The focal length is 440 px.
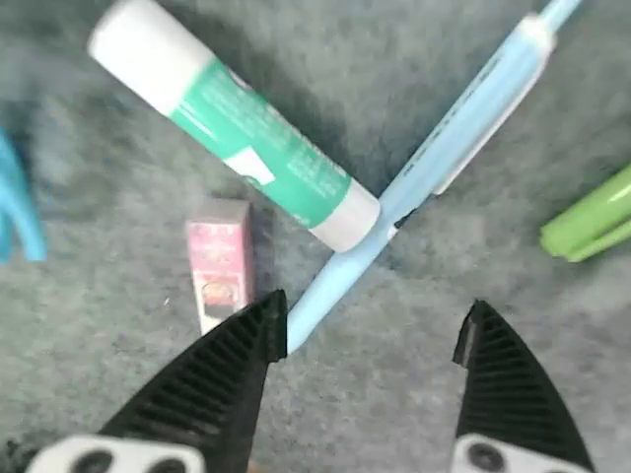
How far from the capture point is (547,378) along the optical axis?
0.095 metres

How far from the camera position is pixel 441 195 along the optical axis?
139mm

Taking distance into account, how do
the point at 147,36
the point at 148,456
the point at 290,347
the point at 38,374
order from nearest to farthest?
the point at 148,456 → the point at 147,36 → the point at 290,347 → the point at 38,374

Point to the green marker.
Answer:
(593,223)

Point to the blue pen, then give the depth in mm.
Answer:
(444, 148), 123 mm

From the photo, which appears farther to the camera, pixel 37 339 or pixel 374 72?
pixel 37 339

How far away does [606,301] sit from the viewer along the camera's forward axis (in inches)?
6.11

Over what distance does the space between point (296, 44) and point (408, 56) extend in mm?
30

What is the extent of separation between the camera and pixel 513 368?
9.9 centimetres

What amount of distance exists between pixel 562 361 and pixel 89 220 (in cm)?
17.9

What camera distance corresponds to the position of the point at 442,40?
117 mm

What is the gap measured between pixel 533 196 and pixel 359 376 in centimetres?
9.7

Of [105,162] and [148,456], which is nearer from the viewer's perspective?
[148,456]

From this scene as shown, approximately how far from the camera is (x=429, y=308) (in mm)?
161

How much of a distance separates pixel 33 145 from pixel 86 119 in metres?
0.021

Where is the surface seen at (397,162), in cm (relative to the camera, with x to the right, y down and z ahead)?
(2.2, -2.3, 13.4)

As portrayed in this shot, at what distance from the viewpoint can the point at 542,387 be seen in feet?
0.304

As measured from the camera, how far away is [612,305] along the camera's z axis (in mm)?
156

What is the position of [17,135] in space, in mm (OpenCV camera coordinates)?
(-94, -31, 136)
